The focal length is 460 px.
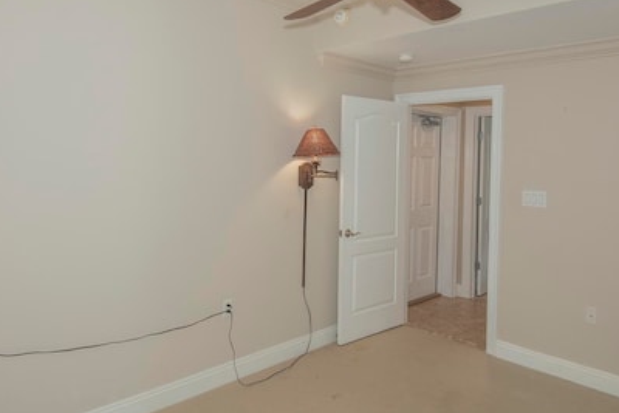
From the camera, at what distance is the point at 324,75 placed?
3.69 meters

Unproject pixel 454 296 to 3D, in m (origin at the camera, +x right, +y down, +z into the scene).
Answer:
(1.67, 1.02, 5.42)

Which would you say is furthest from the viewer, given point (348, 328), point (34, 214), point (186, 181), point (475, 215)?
point (475, 215)

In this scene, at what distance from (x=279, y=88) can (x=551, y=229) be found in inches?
90.4

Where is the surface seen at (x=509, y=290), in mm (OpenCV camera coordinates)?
(1593, 649, 3718)

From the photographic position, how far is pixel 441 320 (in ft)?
15.1

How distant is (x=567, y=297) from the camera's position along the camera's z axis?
3.43 m

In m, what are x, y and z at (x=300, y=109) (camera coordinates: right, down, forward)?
(-0.07, -0.77, 3.55)

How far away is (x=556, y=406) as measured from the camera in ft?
10.1

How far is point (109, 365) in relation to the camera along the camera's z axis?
2.71 m

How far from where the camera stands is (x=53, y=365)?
2.51 meters

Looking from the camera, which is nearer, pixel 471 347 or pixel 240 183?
pixel 240 183

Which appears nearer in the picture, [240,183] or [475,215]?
[240,183]

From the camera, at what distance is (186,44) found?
2.81 m

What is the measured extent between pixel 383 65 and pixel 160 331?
9.20 ft

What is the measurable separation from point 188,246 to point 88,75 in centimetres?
118

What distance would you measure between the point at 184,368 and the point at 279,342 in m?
0.80

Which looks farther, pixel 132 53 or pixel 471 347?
pixel 471 347

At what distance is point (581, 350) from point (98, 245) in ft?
10.9

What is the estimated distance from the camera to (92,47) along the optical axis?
8.00 ft

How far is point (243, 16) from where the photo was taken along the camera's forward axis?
3.08m

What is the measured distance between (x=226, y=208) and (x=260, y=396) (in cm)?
125

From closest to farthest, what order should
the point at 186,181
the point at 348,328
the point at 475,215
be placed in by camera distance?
the point at 186,181
the point at 348,328
the point at 475,215
